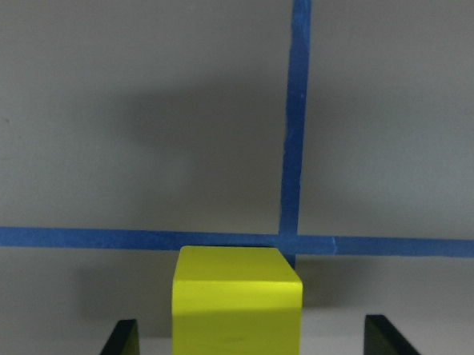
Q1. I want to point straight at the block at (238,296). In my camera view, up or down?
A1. Up, toward the block at (238,296).

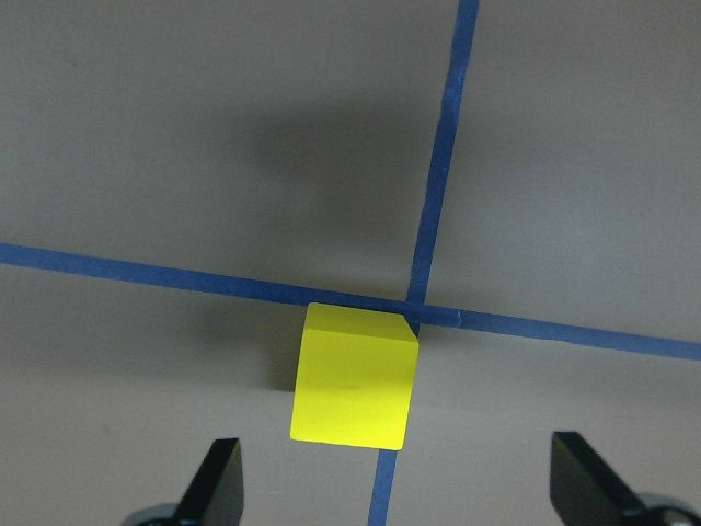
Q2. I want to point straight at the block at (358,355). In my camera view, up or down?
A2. Up, toward the block at (358,355).

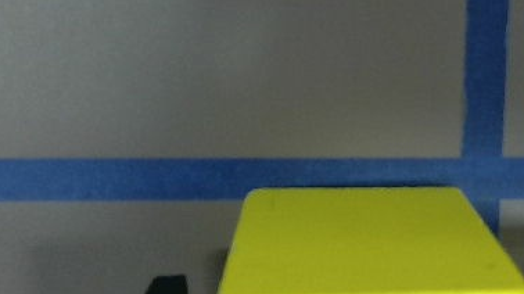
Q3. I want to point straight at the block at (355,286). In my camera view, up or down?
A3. Up, toward the block at (355,286).

